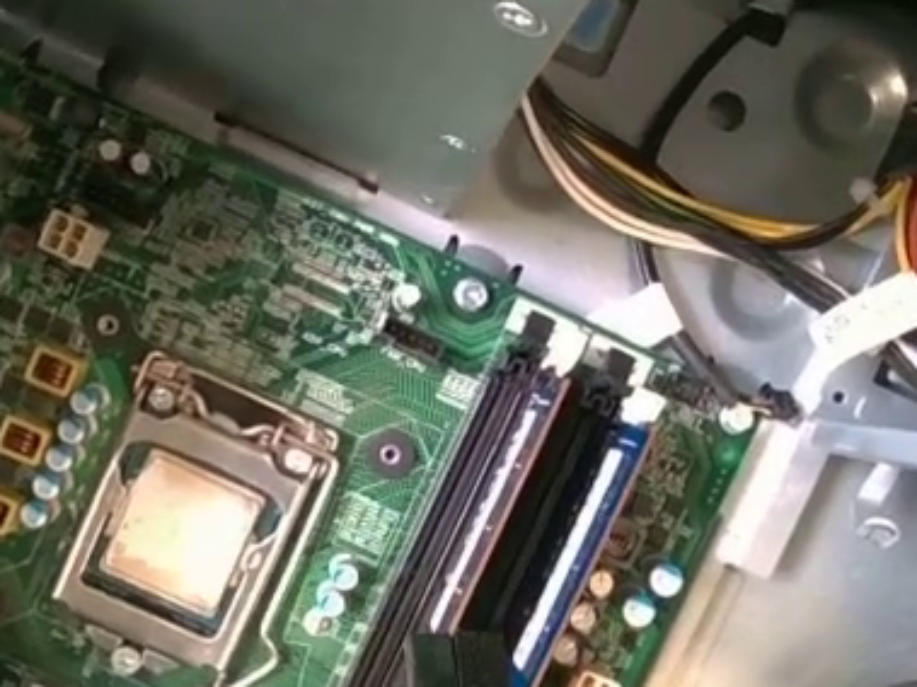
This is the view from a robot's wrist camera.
* **the CPU socket width, estimated (m):** 0.051
* **distance from camera to the motherboard @ (131, 436) (m):** 0.228
* **the CPU socket camera distance (m):** 0.228
